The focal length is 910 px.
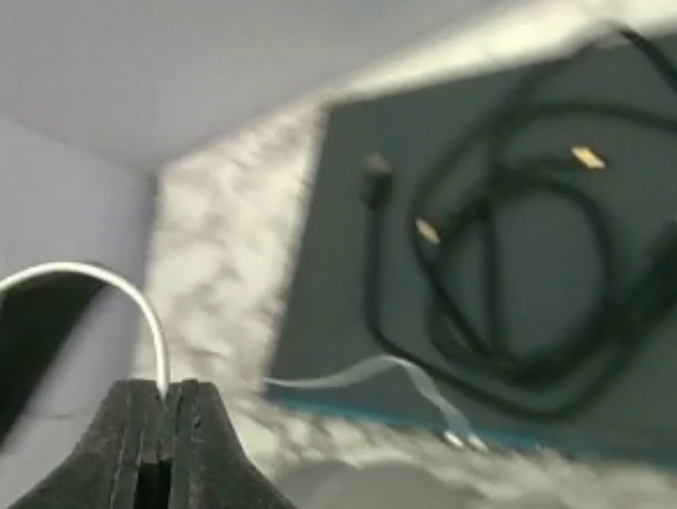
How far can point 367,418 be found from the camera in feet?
2.358

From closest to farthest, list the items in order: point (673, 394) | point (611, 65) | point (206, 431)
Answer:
point (206, 431), point (673, 394), point (611, 65)

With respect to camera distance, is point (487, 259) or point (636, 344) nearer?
point (636, 344)

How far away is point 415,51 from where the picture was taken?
2.863 feet

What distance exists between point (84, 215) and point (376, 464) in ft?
1.770

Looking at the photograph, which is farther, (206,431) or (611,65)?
(611,65)

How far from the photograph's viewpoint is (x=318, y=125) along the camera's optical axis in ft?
2.851

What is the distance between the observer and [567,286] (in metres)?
0.629

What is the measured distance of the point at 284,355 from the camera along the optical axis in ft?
2.650

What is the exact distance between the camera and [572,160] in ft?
2.141

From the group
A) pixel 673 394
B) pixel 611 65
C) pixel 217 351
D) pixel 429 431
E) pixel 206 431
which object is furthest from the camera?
pixel 217 351

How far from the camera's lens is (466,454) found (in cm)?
69.7

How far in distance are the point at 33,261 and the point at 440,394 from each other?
0.573 m

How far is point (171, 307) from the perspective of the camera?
1.034 m

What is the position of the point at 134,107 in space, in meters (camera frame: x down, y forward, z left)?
(-0.168, 1.016, 0.233)

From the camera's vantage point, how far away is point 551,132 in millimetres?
677

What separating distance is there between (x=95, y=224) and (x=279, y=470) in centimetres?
44.3

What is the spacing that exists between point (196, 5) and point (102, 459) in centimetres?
78.4

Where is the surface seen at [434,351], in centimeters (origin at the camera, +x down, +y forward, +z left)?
(7.3, 69.2, -6.9)

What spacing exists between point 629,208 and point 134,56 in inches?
20.81

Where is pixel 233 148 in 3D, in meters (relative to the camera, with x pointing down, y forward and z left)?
(-0.122, 1.042, 0.123)

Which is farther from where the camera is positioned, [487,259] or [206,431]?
[487,259]

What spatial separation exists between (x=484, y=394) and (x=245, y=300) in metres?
0.360
